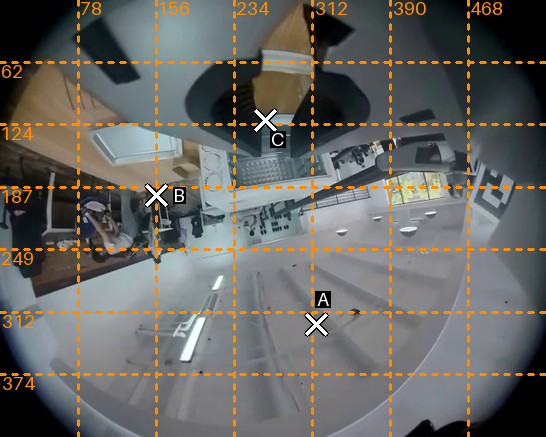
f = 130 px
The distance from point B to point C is 329 cm.
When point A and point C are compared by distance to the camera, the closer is point C.
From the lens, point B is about 228 cm away.
